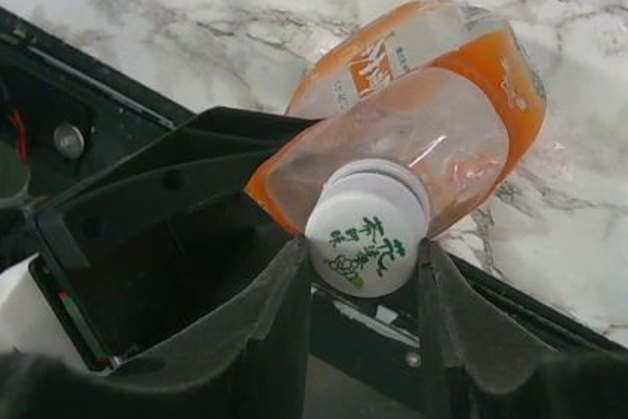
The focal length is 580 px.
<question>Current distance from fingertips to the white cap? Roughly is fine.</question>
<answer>9 mm</answer>
